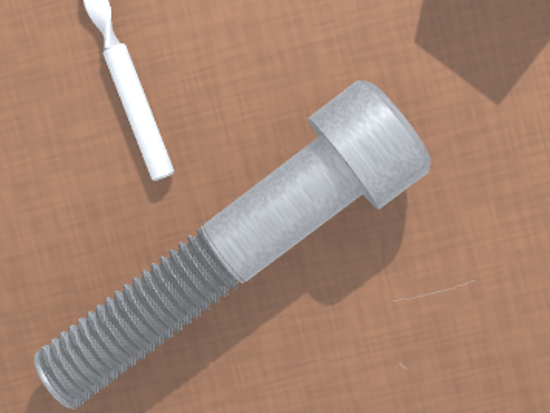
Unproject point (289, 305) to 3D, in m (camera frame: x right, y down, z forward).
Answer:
(0.004, 0.029, 0.247)

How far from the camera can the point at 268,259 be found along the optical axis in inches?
8.81

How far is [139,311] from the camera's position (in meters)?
0.223

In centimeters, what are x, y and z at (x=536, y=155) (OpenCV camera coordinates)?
(7.4, -1.5, 24.5)

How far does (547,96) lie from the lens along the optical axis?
24.4 cm

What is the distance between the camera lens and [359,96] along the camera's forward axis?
0.217 meters

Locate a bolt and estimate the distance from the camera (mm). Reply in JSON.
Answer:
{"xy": [241, 240], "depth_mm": 219}

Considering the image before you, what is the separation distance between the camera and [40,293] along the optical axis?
0.244 meters

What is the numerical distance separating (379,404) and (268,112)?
91 millimetres

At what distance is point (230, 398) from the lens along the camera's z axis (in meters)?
0.248

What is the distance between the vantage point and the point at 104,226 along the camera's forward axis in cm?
24.3

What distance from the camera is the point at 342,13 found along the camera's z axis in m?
0.241
